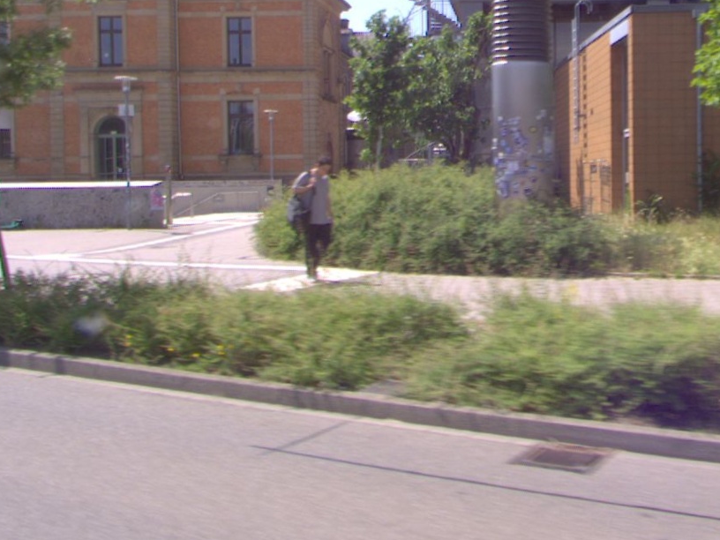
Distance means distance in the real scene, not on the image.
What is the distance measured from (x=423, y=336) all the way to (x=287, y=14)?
39.2m

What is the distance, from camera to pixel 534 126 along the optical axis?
12607mm

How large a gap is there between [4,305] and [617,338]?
6.22m

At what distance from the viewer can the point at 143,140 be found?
45462 mm

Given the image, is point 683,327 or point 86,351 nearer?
point 683,327

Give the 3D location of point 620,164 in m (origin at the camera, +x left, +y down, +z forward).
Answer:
(-6.65, -2.56, 21.39)

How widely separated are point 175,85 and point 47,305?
37.5 metres

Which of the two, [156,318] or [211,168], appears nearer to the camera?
[156,318]

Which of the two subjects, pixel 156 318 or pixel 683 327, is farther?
pixel 156 318

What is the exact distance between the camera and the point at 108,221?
27.0 meters

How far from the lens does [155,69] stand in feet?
148

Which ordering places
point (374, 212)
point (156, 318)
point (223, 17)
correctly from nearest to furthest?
1. point (156, 318)
2. point (374, 212)
3. point (223, 17)

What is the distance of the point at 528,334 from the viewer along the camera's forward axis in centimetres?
630

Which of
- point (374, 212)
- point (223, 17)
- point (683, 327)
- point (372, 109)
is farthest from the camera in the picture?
point (223, 17)

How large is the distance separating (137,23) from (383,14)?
28389mm

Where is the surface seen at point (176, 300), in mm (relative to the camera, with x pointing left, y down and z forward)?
(1673, 261, 8716)

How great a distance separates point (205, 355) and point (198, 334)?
173 millimetres

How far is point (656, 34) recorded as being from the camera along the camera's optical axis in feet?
60.7

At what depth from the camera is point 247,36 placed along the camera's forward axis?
50214mm

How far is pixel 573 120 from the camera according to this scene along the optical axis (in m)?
27.4

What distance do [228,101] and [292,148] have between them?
4.00 metres

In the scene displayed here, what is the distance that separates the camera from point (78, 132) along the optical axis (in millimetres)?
46195

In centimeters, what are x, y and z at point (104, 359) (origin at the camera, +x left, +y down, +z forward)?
(211, 71, 803)
